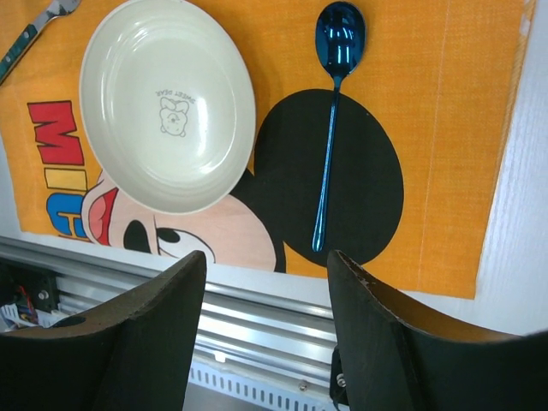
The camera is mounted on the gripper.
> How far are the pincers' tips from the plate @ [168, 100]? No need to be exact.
25 cm
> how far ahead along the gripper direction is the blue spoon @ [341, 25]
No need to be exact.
17 cm
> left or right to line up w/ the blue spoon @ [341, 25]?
right
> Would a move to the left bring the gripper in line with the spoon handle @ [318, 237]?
no
